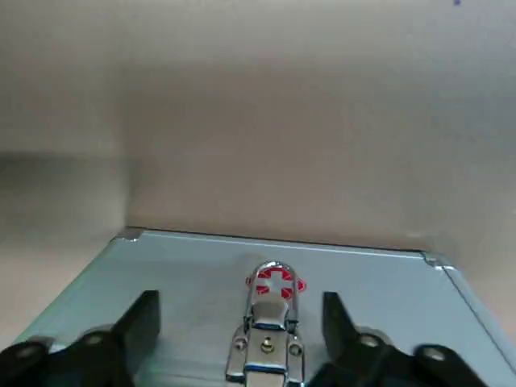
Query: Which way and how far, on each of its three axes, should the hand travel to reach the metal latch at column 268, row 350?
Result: 0.012 meters to the right, 0.014 meters down, 0.020 meters back.
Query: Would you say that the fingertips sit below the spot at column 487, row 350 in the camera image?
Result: No.
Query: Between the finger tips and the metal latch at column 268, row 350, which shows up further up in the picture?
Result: The finger tips.
